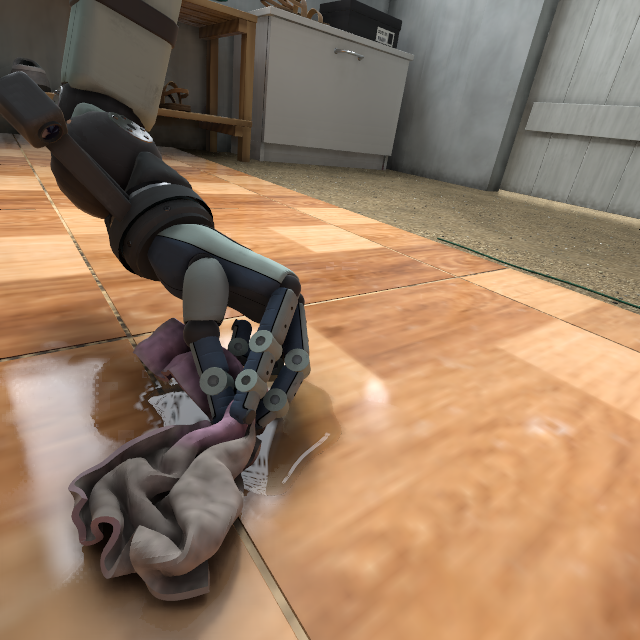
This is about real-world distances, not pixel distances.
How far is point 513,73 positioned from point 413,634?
6.226 feet

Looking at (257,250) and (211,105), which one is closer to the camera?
(257,250)

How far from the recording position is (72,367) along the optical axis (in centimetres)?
24.0

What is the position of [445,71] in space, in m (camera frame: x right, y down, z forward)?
(0.560, -1.109, 1.747)

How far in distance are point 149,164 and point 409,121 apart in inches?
78.44

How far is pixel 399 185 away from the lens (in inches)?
57.44

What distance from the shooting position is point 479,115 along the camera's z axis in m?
1.66

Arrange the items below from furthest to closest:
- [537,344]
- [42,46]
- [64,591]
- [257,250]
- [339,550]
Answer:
[42,46] → [257,250] → [537,344] → [339,550] → [64,591]

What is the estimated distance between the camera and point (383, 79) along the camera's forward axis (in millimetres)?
1743

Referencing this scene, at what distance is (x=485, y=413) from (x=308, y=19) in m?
1.66

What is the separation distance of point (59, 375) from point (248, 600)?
0.569 feet

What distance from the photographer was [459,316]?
394 mm

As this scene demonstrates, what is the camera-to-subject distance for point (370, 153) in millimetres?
1876

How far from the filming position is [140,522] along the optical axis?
14.2cm

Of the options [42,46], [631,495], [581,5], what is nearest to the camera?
[631,495]

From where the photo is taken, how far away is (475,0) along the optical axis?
1592mm

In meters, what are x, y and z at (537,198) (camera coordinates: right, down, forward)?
(0.958, -0.535, 1.724)

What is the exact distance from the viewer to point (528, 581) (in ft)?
0.51

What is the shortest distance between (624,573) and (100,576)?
20.8cm

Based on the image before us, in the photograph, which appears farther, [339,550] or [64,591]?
[339,550]

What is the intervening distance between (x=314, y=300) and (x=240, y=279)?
0.17 meters

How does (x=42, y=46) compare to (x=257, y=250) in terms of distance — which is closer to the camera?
(x=257, y=250)

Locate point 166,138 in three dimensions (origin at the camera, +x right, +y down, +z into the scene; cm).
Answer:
(-62.3, -73.6, 158.7)
